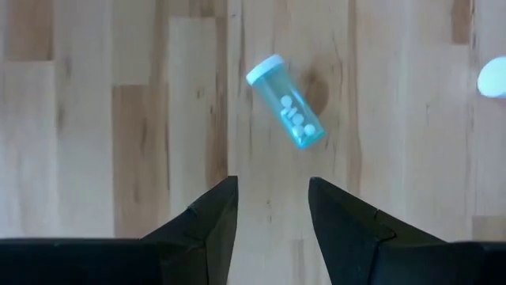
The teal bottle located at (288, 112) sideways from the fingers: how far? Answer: Maybe 0.5 in to the right.
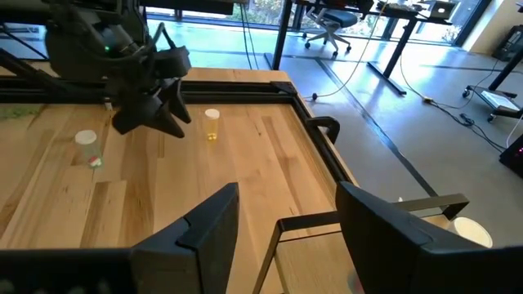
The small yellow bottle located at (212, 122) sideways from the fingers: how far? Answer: Maybe 4.5 in to the left.
